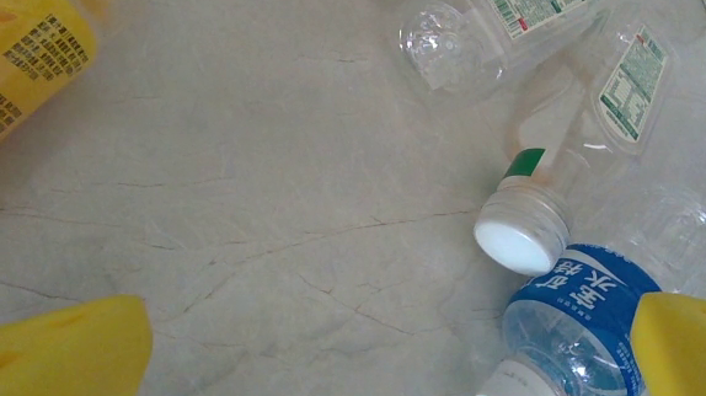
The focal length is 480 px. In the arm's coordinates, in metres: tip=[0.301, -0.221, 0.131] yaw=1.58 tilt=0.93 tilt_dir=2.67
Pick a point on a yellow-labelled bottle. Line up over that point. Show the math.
Yellow-labelled bottle: at (37, 44)
Where the gripper would land: (237, 314)
Error right in the picture ≈ -0.074 m
Error up in the picture ≈ 0.071 m
Picture right, in the arm's axes = (cos(yaw), sin(yaw)) = (cos(1.58), sin(1.58)) = (-0.009, 1.000)
Picture up, in the arm's axes = (-sin(yaw), cos(yaw)) = (-1.000, -0.009)
Move = error right * picture right + error up * picture up = -0.074 * (-0.009, 1.000) + 0.071 * (-1.000, -0.009) = (-0.070, -0.075) m
Goal = tip + move = (0.301, -0.221) + (-0.070, -0.075) = (0.231, -0.296) m
Distance to move = sqrt((-0.070)^2 + (-0.075)^2) = 0.103 m
Lined up to begin with (within 0.02 m)? 0.103 >= 0.02, so no
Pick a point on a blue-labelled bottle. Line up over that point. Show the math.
Blue-labelled bottle: at (578, 319)
Where the gripper would land: (237, 314)
Error right in the picture ≈ 0.121 m
Error up in the picture ≈ -0.003 m
Picture right, in the arm's axes = (cos(yaw), sin(yaw)) = (cos(1.58), sin(1.58)) = (-0.009, 1.000)
Picture up, in the arm's axes = (-sin(yaw), cos(yaw)) = (-1.000, -0.009)
Move = error right * picture right + error up * picture up = 0.121 * (-0.009, 1.000) + (-0.003) * (-1.000, -0.009) = (0.002, 0.121) m
Goal = tip + move = (0.301, -0.221) + (0.002, 0.121) = (0.303, -0.100) m
Distance to move = sqrt(0.002^2 + 0.121^2) = 0.121 m
Lined up to begin with (within 0.02 m)? 0.121 >= 0.02, so no
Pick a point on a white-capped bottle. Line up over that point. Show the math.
White-capped bottle: at (527, 229)
Where the gripper would land: (237, 314)
Error right in the picture ≈ 0.107 m
Error up in the picture ≈ 0.033 m
Picture right, in the arm's axes = (cos(yaw), sin(yaw)) = (cos(1.58), sin(1.58)) = (-0.009, 1.000)
Picture up, in the arm's axes = (-sin(yaw), cos(yaw)) = (-1.000, -0.009)
Move = error right * picture right + error up * picture up = 0.107 * (-0.009, 1.000) + 0.033 * (-1.000, -0.009) = (-0.034, 0.107) m
Goal = tip + move = (0.301, -0.221) + (-0.034, 0.107) = (0.267, -0.114) m
Distance to move = sqrt((-0.034)^2 + 0.107^2) = 0.112 m
Lined up to begin with (within 0.02 m)? 0.112 >= 0.02, so no
